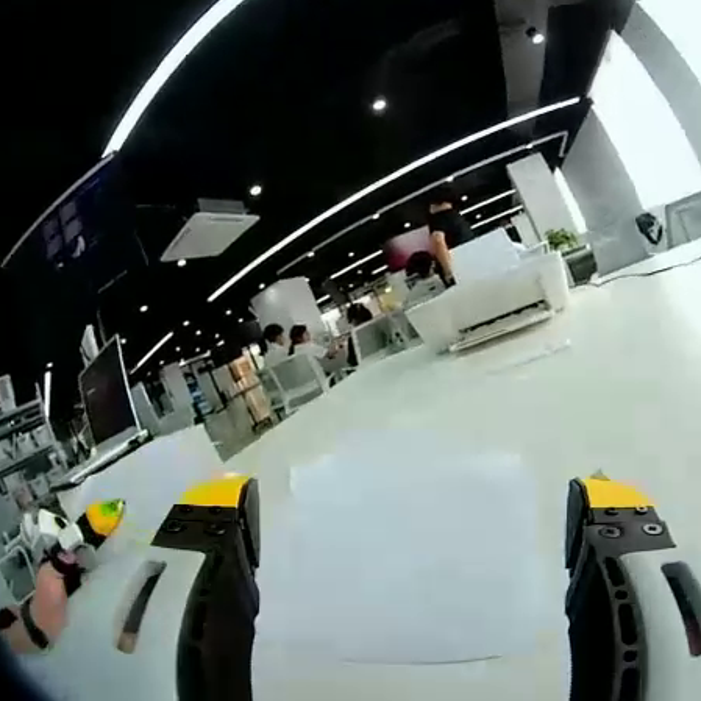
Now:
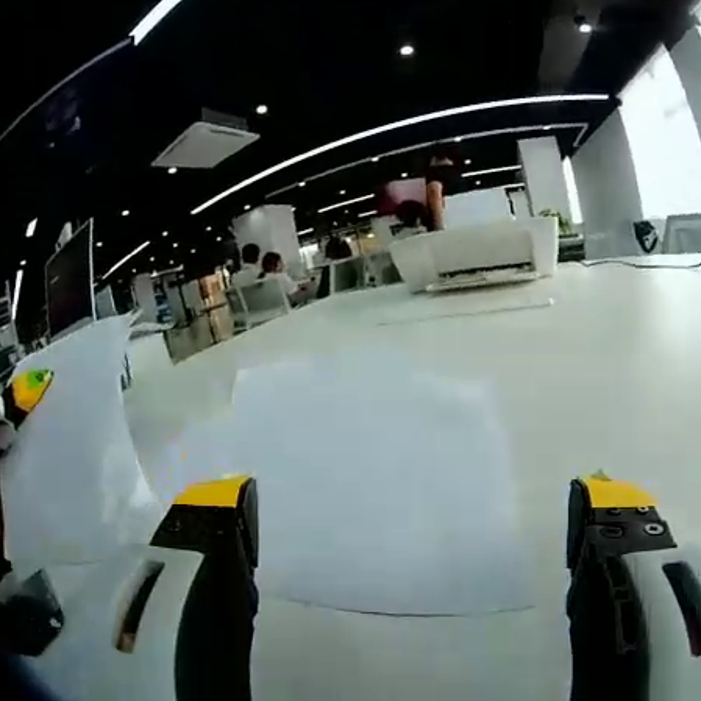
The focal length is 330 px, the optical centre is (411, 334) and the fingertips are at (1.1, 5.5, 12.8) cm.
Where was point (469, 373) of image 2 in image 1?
[502, 436]
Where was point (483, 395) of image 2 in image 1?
[515, 463]
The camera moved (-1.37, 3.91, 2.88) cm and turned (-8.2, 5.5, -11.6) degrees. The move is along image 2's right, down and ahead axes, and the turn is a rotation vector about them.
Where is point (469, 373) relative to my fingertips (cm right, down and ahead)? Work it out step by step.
In image 1: (502, 436)
Lens distortion: too large to triangulate
Depth ~ 28.9 cm
Right of the camera ~ 5.1 cm
Down from the camera ~ 3.6 cm
From the fingertips = (right, down, depth) - fingertips = (5.1, 3.6, 28.9) - (1.1, 5.5, 12.8) = (4.0, -1.9, 16.1) cm
Between the fingers? no
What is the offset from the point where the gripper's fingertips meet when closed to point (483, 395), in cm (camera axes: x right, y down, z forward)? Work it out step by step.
In image 1: (515, 463)
Lens distortion: too large to triangulate
Depth ~ 24.2 cm
Right of the camera ~ 5.4 cm
Down from the camera ~ 4.7 cm
From the fingertips = (right, down, depth) - fingertips = (5.4, 4.7, 24.2) - (1.1, 5.5, 12.8) = (4.3, -0.8, 11.4) cm
Between the fingers? no
